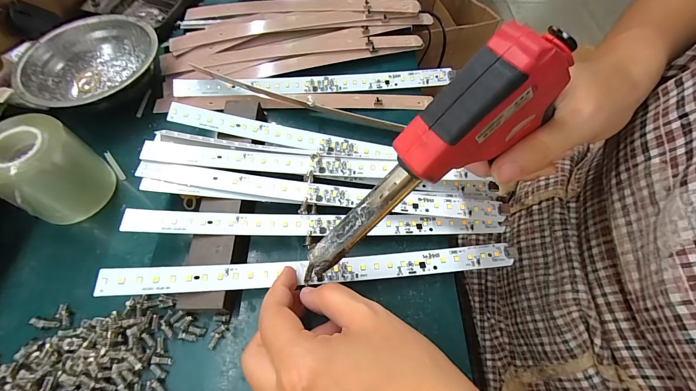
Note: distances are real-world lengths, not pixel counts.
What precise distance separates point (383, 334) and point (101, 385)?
0.184m

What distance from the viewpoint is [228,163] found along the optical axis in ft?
0.856

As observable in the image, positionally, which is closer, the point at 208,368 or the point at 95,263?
the point at 208,368

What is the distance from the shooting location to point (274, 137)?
285mm

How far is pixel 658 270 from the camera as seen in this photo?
0.583ft

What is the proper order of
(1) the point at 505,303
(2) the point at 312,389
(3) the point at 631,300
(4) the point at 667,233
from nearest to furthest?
(2) the point at 312,389, (4) the point at 667,233, (3) the point at 631,300, (1) the point at 505,303

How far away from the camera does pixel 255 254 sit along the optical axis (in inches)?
9.89

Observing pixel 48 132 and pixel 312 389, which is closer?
pixel 312 389

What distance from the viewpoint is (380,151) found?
11.28 inches

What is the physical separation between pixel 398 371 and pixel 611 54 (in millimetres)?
246

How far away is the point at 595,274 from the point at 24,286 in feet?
1.413

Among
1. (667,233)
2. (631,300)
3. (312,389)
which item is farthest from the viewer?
(631,300)

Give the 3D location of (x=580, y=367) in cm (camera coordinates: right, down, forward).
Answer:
(17.5, 13.0, 24.2)

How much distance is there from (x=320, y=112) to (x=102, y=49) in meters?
0.256

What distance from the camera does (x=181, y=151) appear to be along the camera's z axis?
26.0 cm

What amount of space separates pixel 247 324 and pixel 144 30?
318 millimetres

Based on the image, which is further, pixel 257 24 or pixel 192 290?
pixel 257 24

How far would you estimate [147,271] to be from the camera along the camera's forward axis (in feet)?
0.702

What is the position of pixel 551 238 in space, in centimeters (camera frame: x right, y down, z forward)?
(17.7, 3.8, 28.0)

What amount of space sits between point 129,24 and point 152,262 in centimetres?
26.3

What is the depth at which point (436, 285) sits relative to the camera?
0.239 metres

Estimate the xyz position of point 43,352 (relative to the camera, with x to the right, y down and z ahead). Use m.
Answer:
(-0.198, 0.102, 0.209)

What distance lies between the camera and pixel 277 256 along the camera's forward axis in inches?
9.85
